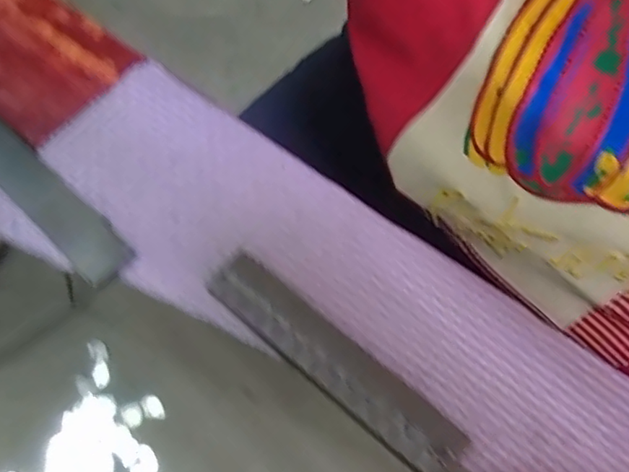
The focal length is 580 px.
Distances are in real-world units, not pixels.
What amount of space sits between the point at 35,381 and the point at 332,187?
12.4cm

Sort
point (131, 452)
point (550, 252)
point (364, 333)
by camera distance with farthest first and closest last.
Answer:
1. point (550, 252)
2. point (364, 333)
3. point (131, 452)

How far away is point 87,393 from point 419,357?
111 millimetres

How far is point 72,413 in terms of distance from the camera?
0.589 feet

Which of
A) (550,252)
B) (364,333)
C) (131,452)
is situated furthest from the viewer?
(550,252)

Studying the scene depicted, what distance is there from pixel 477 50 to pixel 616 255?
0.10m

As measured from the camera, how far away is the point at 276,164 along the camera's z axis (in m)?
0.22

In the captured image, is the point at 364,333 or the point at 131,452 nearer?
the point at 131,452

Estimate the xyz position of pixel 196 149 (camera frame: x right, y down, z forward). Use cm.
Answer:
(-4.6, -3.3, 22.5)

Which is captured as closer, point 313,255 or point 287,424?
point 287,424

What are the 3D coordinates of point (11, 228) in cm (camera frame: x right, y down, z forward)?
(-11.1, -0.3, 20.8)

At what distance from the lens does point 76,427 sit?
0.583 feet

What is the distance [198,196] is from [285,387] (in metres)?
0.08

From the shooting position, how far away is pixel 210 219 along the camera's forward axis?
214mm

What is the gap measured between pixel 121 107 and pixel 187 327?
95mm

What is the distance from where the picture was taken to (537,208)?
232mm

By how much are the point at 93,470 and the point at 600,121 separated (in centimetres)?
20.6

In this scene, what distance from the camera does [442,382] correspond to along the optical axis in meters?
0.20

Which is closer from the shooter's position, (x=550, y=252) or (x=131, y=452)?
(x=131, y=452)

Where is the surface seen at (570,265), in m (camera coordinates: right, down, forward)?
(0.102, 0.012, 0.235)

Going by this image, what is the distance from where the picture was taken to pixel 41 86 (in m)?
0.24

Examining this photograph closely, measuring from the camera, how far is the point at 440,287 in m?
0.21

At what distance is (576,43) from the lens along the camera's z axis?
212mm
